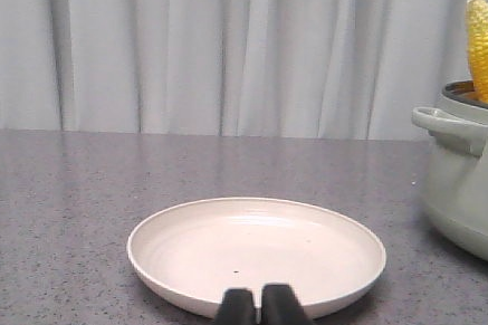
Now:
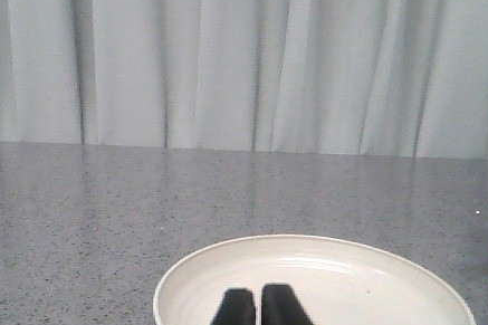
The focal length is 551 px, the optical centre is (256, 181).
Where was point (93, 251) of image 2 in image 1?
[75, 216]
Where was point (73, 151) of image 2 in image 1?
[53, 136]
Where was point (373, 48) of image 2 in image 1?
[327, 41]
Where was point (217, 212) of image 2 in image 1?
[184, 185]
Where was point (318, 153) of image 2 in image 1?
[279, 137]
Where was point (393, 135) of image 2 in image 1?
[347, 120]
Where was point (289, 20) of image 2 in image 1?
[251, 16]
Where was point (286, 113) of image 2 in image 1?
[249, 101]
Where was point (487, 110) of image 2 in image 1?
[430, 96]
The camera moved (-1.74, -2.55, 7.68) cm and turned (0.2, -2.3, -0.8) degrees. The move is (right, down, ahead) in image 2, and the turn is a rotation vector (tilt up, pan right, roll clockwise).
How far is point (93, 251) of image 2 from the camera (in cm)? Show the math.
In image 1: (75, 216)
Lens distortion: small
With the camera's turn undone = (75, 216) rotated by (-0.2, 2.3, 0.8) degrees = (99, 215)
Parallax in y = 215 - 251 = -36 px
Pixels from centre = 215 - 181 = 34 px
Depth = (focal length * move down - pixels from centre * move ahead) / parallax = (551 * (-2.55) - 34 * 7.68) / (-36) = (-1405.05 - 261.12) / (-36) = -1666.17 / (-36) = 46.3 cm
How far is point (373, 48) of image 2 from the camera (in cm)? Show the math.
In image 1: (327, 41)
Lens distortion: small
With the camera's turn undone = (327, 41) rotated by (-0.2, 2.3, 0.8) degrees = (351, 43)
Parallax in x = 351 - 373 = -22 px
Pixels from centre = 351 - 256 = 95 px
Depth = (focal length * move right - pixels from centre * move ahead) / parallax = (551 * (-1.74) - 95 * 7.68) / (-22) = (-958.74 - 729.6) / (-22) = -1688.34 / (-22) = 76.7 cm
